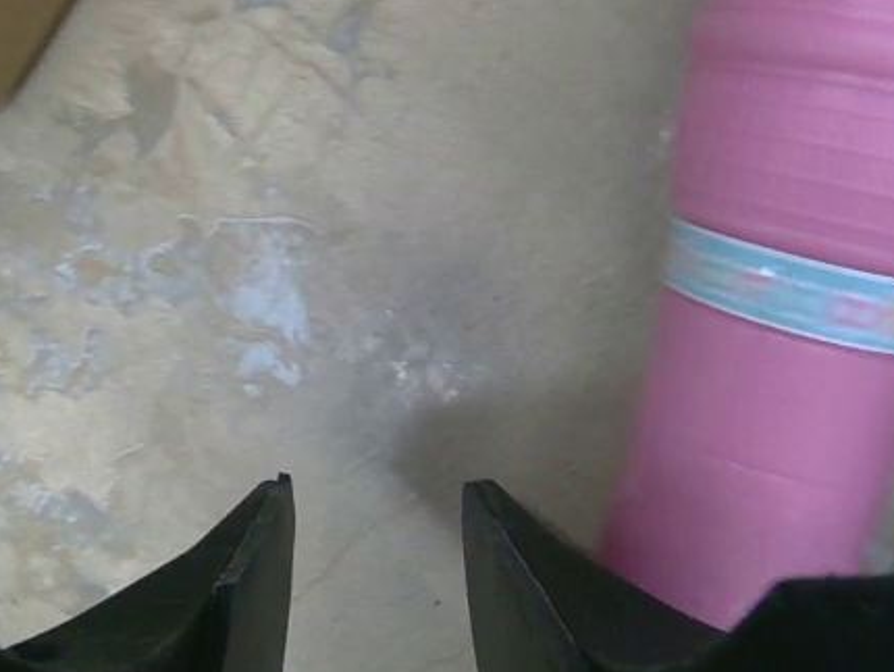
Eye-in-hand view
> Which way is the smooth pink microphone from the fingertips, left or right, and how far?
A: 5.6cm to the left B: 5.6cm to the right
B
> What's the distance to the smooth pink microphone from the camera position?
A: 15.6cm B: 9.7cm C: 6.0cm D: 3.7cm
B
